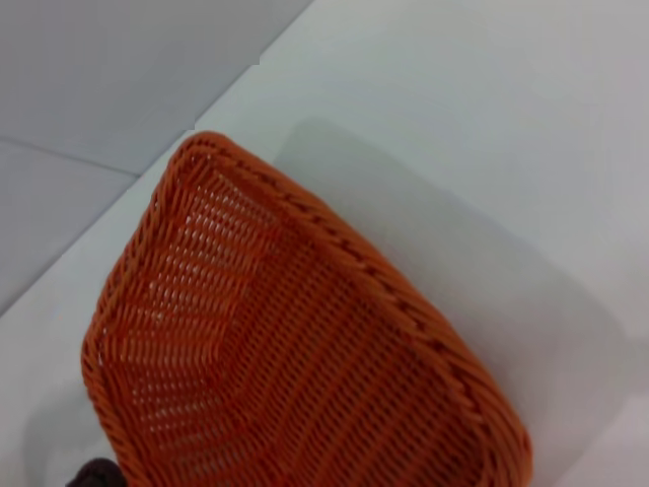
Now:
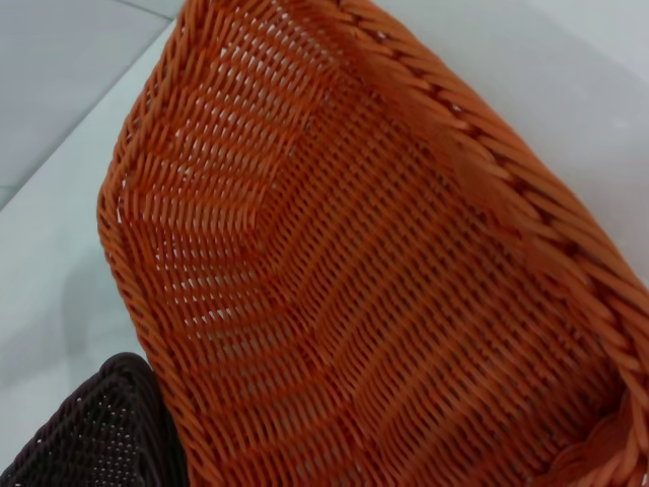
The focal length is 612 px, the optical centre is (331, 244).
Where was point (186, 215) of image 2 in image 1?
[158, 354]
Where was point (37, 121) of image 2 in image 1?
[21, 275]
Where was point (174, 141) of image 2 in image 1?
[149, 292]
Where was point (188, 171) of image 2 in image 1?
[160, 316]
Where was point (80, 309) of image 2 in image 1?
[59, 448]
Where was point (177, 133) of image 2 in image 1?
[151, 285]
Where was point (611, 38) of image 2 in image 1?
[475, 203]
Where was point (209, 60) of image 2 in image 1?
[177, 226]
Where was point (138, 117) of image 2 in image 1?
[118, 274]
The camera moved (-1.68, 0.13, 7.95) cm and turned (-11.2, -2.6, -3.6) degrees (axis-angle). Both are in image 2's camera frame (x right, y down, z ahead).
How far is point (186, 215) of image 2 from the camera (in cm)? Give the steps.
Match in image 1: (158, 354)
Lens distortion: small
Corrected for the turn = (158, 354) rotated by (11.2, 2.6, 3.6) degrees = (187, 223)
Disparity in y = 223 - 215 = 8 px, too small to triangulate
Estimated depth ~ 41.2 cm
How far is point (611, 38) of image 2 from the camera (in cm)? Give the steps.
Match in image 1: (475, 203)
Lens distortion: small
Corrected for the turn = (475, 203) rotated by (11.2, 2.6, 3.6) degrees = (516, 89)
Disparity in x = 516 - 611 = -95 px
Pixels from centre = 516 - 331 = 185 px
Depth = (focal length * move right - pixels from centre * move ahead) / disparity = (612 * (-1.68) - 185 * 7.95) / (-95) = (-1028.16 - 1470.75) / (-95) = -2498.91 / (-95) = 26.3 cm
